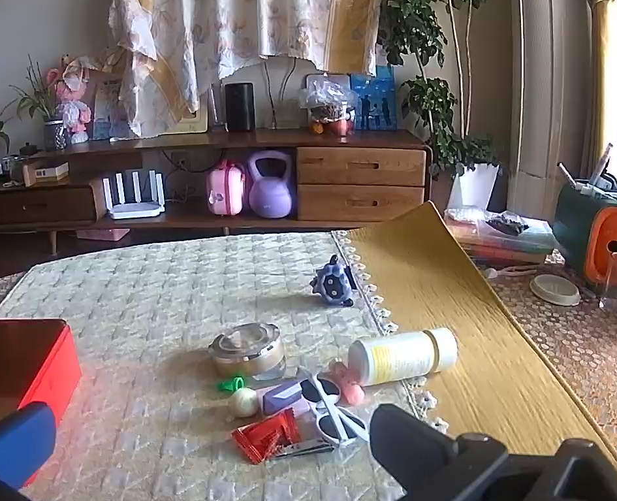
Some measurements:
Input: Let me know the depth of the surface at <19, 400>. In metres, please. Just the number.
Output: 0.413
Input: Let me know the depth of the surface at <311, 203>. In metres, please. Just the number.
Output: 1.889
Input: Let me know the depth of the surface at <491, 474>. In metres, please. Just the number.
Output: 0.078
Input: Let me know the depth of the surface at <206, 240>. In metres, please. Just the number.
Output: 0.822
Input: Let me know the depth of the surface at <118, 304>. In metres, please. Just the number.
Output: 0.607
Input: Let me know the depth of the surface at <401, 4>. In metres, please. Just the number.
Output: 1.651
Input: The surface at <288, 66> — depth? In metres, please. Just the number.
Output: 2.029
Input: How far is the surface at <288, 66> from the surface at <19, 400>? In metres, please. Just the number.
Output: 1.890
